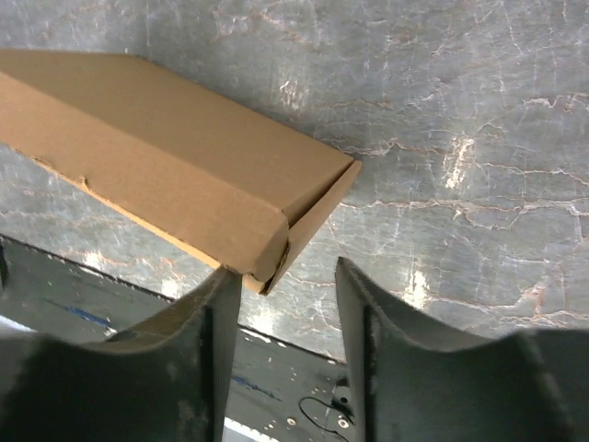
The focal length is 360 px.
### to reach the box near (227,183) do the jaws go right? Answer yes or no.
No

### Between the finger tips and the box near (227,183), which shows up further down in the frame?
The finger tips

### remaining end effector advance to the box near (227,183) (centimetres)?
2.0 centimetres

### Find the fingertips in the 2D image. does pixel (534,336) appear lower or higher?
Lower

